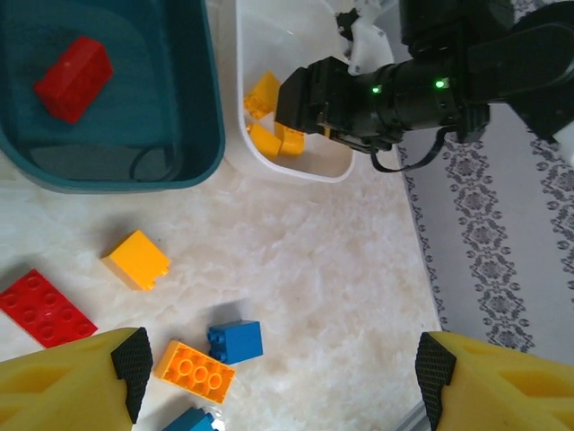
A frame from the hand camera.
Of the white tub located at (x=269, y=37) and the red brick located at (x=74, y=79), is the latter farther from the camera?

no

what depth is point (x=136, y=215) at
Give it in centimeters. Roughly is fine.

Close to 32 centimeters.

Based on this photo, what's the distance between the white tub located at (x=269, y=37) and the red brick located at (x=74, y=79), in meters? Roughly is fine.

Looks like 0.27 meters.

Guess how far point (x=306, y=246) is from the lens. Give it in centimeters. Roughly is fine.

About 44 centimeters.

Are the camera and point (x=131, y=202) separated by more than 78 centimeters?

no

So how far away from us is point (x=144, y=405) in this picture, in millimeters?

It's 292 millimeters away.

